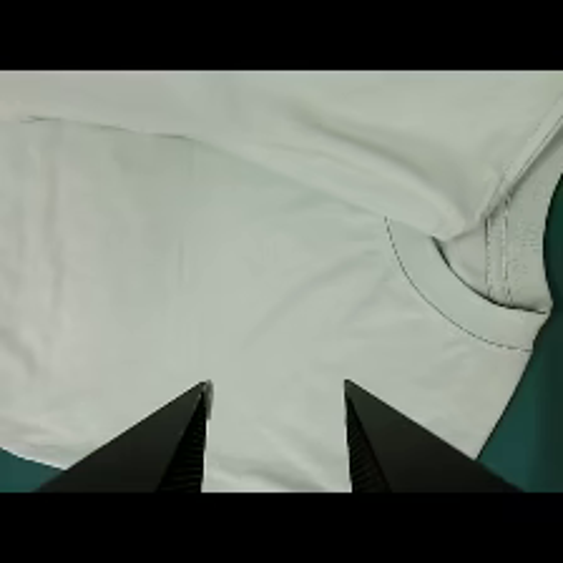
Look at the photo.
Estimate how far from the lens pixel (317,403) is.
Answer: It's roughly 342 mm from the lens.
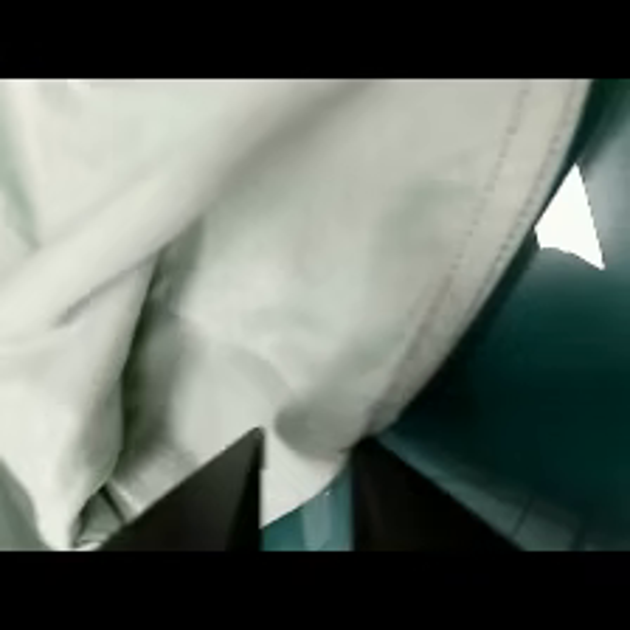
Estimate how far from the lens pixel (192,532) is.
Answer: It's roughly 108 mm from the lens.
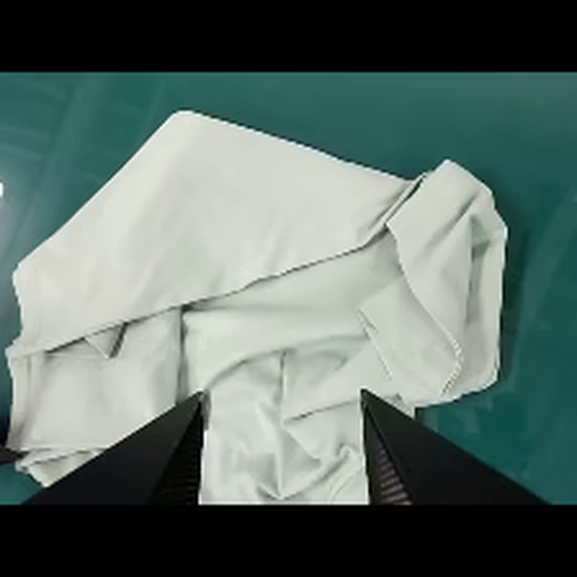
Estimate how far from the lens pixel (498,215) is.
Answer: It's roughly 400 mm from the lens.
